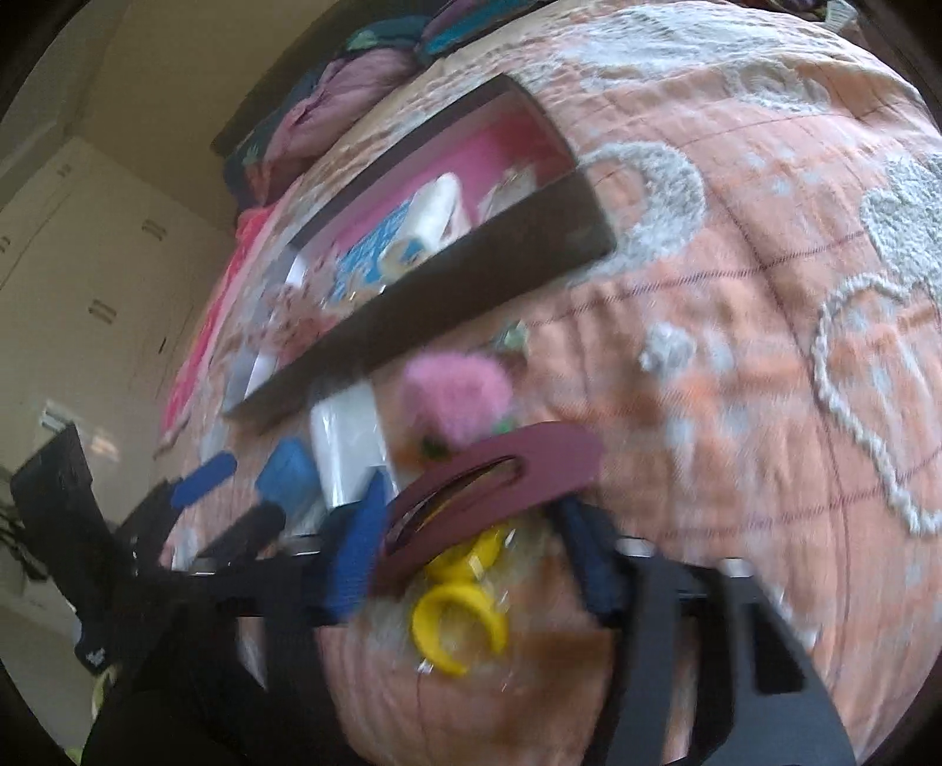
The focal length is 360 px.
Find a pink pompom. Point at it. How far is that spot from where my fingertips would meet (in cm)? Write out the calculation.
Where the fingertips would meet: at (471, 485), depth ≈ 12.9 cm
Pink pompom: at (456, 397), depth ≈ 11.9 cm
Ahead = object depth − fingertip depth = 11.9 − 12.9 = -1.0 cm
Right of the fingertips ≈ -0.5 cm
Down from the fingertips ≈ -3.3 cm
Distance = √(ahead² + right² + down²) = √((-1.0)² + (-0.5)² + (-3.3)²) = 3.5 cm
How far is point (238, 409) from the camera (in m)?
0.225
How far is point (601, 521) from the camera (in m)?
0.083
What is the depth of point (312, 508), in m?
0.186
